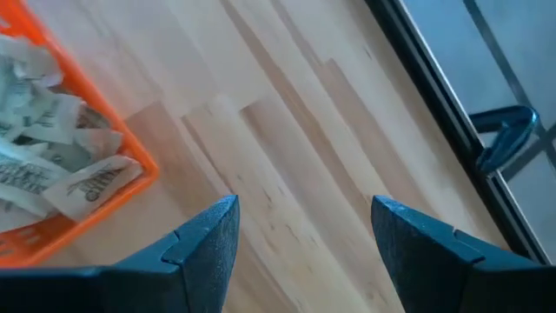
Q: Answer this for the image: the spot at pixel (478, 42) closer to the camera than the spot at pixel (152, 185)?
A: nope
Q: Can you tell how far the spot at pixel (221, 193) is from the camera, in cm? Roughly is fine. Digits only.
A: 25
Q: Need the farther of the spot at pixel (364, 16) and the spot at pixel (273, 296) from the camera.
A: spot at pixel (364, 16)
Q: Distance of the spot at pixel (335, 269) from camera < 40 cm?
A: yep
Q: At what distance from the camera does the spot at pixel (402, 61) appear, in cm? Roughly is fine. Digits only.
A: 31
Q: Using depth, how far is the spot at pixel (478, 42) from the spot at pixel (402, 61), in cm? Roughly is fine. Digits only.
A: 153
